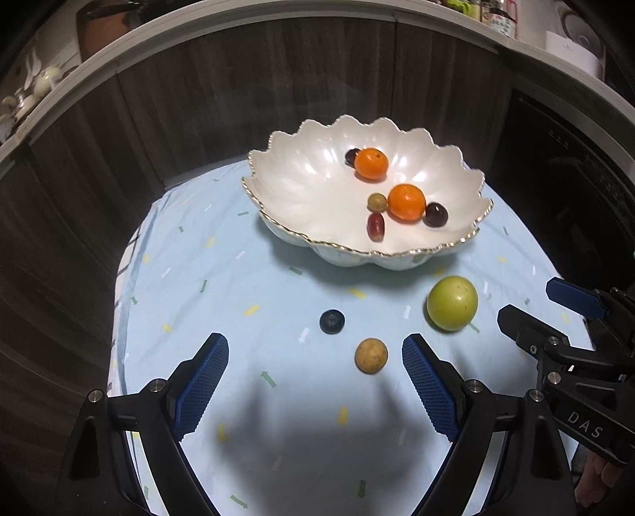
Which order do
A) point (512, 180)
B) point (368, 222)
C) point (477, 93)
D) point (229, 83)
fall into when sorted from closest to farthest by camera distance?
point (368, 222), point (229, 83), point (477, 93), point (512, 180)

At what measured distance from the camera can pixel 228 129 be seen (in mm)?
446

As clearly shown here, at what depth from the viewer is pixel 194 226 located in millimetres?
295

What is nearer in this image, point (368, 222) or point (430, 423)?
point (430, 423)

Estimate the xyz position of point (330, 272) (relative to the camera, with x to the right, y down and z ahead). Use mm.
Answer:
(15, 2, 243)

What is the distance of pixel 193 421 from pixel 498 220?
15.13 inches

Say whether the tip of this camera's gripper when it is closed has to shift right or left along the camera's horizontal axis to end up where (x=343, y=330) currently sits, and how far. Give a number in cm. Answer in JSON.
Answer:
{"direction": "right", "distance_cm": 2.5}

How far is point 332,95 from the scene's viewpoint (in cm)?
43.6

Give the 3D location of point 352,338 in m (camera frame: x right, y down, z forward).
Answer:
(0.032, 0.058, 0.201)

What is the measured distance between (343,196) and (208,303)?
208 mm

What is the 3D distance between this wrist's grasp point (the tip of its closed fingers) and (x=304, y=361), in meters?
0.073

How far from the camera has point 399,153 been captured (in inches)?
12.80

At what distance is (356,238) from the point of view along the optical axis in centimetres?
25.9

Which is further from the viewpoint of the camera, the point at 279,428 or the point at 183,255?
the point at 183,255

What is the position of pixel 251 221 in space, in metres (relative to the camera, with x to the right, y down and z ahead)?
(-0.078, -0.060, 0.293)

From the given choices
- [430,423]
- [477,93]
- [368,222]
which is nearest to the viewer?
[430,423]

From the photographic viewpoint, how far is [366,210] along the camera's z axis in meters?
0.286

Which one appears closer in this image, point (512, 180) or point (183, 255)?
point (183, 255)

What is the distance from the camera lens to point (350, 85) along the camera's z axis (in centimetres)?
42.1

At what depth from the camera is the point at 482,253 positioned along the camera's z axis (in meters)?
0.241

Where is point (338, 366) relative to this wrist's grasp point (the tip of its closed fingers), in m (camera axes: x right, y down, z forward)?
(0.020, 0.044, 0.056)

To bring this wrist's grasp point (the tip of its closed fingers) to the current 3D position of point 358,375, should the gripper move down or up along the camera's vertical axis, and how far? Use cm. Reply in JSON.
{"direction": "down", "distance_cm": 5.0}

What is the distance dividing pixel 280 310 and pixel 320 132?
10.71 inches

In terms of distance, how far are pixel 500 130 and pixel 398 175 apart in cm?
57.7

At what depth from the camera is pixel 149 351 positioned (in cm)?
19.3

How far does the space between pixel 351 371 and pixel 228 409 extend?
106 millimetres
